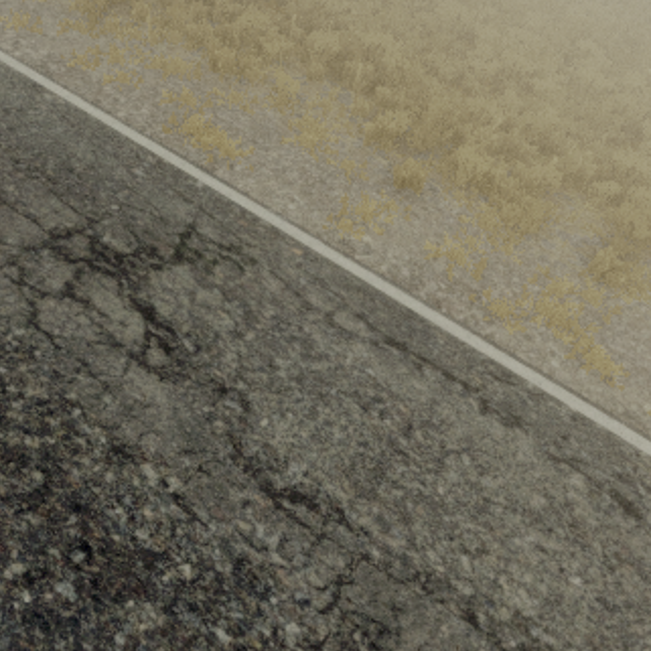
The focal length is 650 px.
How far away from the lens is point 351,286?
6152mm

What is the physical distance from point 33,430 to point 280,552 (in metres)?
1.77

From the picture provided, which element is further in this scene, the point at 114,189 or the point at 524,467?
the point at 114,189

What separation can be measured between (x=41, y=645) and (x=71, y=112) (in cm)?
528

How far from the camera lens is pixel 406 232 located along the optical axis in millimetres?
7215

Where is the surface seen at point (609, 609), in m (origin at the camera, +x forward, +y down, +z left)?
(4.79, 1.75, -1.76)

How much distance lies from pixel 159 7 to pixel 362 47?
328cm

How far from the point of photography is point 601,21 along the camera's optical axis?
1338 centimetres

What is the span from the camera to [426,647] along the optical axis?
423 centimetres

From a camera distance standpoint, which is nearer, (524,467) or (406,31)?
(524,467)

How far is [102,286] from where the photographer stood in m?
5.18

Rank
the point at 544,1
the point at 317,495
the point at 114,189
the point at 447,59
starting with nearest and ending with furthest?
the point at 317,495 → the point at 114,189 → the point at 447,59 → the point at 544,1

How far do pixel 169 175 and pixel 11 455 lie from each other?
338 centimetres

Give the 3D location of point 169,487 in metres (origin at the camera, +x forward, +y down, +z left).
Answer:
(4.31, 1.02, 1.03)

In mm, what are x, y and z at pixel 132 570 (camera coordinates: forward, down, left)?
(3930, 1396, 1143)

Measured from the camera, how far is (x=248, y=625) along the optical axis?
3.97m

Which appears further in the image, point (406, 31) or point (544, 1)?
point (544, 1)

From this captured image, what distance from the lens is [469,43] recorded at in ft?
38.3

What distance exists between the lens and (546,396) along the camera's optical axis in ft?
19.6

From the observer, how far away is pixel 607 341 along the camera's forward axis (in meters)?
6.94

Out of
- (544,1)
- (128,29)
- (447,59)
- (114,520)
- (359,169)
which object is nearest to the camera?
(114,520)

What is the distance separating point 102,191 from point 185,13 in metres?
4.07

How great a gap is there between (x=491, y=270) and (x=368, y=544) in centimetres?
364
